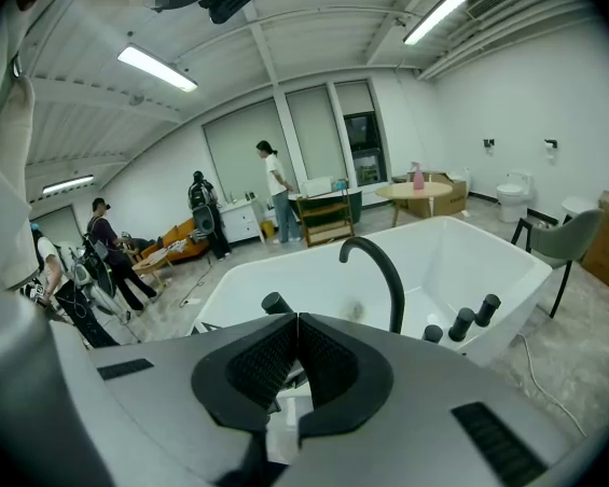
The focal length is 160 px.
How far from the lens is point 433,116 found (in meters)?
2.253

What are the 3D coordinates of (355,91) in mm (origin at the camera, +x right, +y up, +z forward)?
(992, 2904, 2329)

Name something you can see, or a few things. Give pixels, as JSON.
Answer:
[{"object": "round black holder", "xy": [276, 303]}]

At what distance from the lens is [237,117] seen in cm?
245.2

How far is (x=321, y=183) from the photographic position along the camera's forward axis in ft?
6.528

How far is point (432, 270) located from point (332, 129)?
2.892 m

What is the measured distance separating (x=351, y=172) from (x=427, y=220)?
7.475ft

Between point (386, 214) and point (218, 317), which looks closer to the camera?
point (218, 317)

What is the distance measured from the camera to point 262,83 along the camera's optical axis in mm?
1963

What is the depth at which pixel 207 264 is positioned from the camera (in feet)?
8.294

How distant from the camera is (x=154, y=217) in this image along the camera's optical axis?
10.028 feet

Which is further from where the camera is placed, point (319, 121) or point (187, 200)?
point (187, 200)

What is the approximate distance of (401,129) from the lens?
2450mm

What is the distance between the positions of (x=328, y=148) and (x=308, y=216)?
1613mm

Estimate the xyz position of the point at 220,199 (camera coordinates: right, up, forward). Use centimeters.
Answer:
(-171.3, 87.7, 302.7)

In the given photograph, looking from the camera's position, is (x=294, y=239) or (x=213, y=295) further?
(x=294, y=239)

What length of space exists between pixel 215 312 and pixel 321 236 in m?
1.712

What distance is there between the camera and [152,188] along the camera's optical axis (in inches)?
109.80
